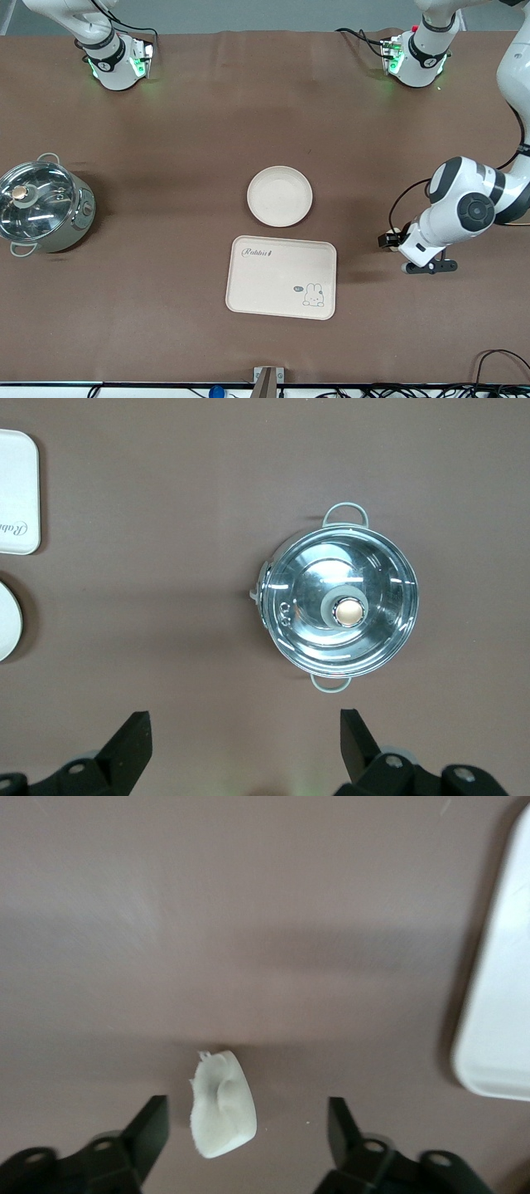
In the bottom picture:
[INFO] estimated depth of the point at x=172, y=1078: 24.1 cm
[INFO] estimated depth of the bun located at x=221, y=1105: 21.4 cm
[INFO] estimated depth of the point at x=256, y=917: 22.1 cm
